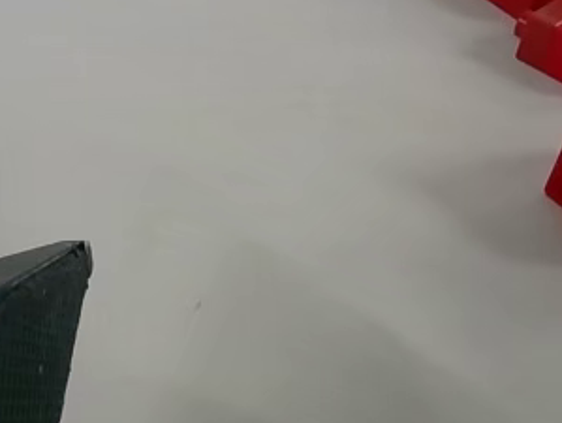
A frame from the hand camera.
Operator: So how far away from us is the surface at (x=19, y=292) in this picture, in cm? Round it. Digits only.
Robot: 8
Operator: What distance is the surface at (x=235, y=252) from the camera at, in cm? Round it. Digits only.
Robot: 15
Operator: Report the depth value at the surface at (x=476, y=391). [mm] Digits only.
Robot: 130
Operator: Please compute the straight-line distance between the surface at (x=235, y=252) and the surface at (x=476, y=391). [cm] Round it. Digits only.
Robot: 5
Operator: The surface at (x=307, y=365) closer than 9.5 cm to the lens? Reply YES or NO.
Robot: NO
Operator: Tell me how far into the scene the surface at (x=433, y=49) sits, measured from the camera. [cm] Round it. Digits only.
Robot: 22
